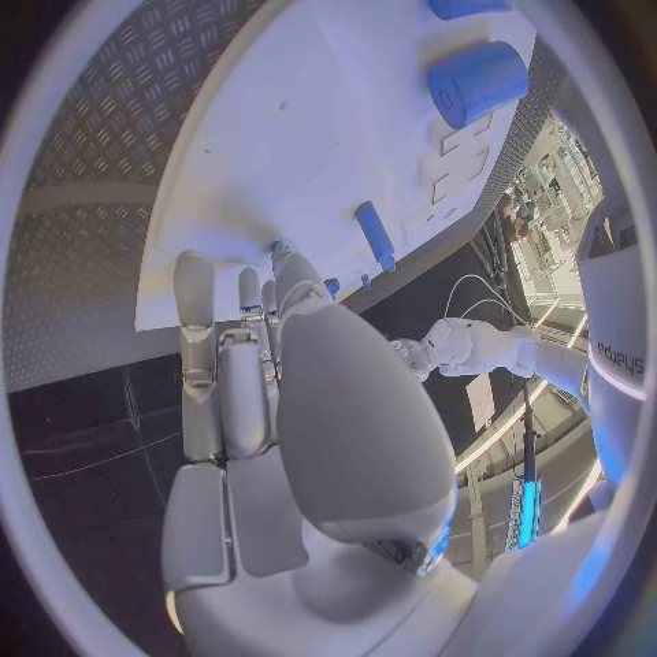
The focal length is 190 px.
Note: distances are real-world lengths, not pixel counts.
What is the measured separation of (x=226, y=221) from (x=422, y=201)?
0.655ft

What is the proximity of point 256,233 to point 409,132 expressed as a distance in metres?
0.118

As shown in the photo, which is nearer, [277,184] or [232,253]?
[277,184]

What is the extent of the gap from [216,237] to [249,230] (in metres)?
0.022

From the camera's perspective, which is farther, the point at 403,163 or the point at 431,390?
the point at 431,390

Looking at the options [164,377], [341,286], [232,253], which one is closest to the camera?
[232,253]

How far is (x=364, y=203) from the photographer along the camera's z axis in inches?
5.27

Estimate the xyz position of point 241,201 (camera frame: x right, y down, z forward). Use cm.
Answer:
(-4.4, -5.5, 8.6)

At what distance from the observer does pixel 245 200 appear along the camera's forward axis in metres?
0.087

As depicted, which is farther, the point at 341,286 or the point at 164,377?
the point at 164,377

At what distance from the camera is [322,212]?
0.131 meters

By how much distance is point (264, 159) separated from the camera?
0.071m

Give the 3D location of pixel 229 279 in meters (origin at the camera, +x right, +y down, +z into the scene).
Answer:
(-0.083, -0.034, 0.150)

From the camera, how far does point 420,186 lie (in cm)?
14.8

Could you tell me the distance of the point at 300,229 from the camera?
13.6cm

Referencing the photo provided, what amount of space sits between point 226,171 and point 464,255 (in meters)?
0.879

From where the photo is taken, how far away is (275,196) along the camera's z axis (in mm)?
95

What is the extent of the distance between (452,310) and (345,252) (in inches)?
28.86

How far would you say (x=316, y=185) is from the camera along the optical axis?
0.103 meters

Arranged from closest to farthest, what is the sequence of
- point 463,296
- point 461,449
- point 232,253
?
1. point 232,253
2. point 463,296
3. point 461,449

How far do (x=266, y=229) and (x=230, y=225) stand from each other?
2.6 centimetres

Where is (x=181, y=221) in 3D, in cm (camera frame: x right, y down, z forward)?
(-7.2, -4.4, 7.3)

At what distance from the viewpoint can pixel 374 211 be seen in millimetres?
131
